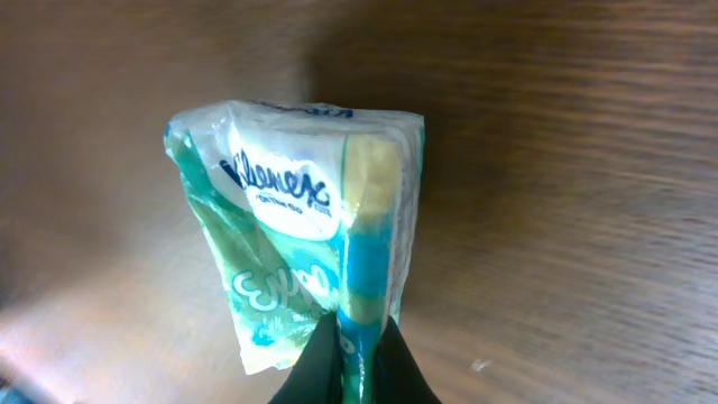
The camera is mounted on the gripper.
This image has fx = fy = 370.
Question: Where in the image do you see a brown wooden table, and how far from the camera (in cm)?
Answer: <583, 168>, 7 centimetres

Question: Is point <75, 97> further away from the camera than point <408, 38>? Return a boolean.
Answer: true

